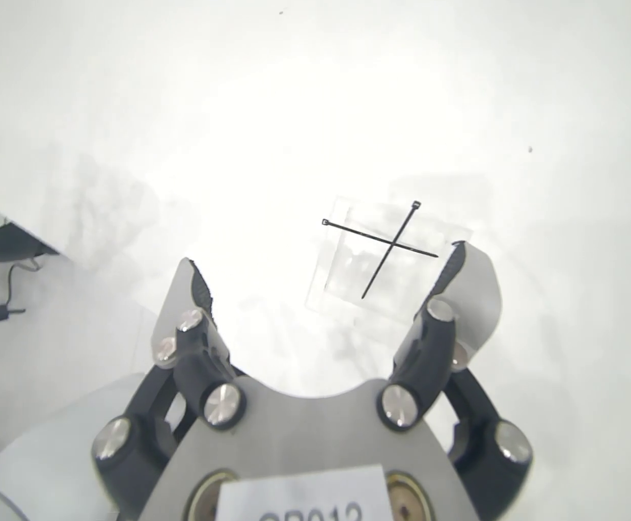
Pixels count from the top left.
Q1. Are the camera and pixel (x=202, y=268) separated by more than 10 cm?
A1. yep

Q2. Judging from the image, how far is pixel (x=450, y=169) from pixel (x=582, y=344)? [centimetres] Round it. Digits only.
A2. 16

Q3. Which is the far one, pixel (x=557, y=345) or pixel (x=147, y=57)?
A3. pixel (x=147, y=57)

